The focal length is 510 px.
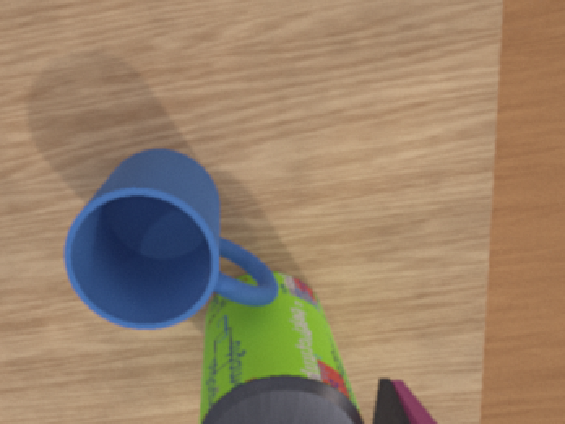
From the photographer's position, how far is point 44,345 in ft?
1.007

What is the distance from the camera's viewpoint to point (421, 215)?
30.7cm

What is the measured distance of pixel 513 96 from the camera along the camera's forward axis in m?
0.994

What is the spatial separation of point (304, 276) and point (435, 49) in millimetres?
140

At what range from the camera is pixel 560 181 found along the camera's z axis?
1056 millimetres

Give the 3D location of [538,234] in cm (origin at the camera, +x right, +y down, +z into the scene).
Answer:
(49.7, 5.1, 108.8)

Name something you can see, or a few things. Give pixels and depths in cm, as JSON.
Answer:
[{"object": "mug", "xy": [158, 246], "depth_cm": 29.0}, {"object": "can", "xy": [276, 400], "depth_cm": 20.5}]

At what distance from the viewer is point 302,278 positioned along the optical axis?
31.1 centimetres

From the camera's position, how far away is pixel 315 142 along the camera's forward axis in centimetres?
28.6

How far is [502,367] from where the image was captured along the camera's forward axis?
118.7cm

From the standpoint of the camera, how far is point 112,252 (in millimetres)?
267

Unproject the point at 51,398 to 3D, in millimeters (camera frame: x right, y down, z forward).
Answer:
(-157, 127, 320)
